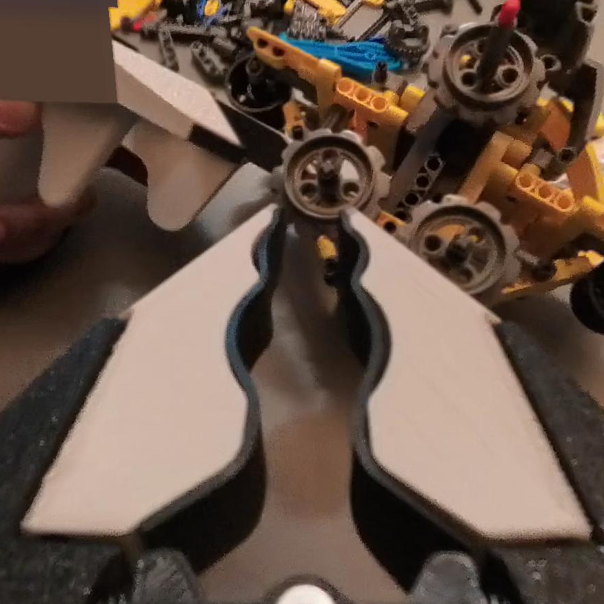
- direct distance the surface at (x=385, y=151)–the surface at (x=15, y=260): 6.5 in
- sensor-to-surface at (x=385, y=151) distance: 8.9 in
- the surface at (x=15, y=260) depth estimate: 9.5 in
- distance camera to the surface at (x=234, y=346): 3.6 in
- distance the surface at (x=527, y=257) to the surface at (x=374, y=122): 3.2 in
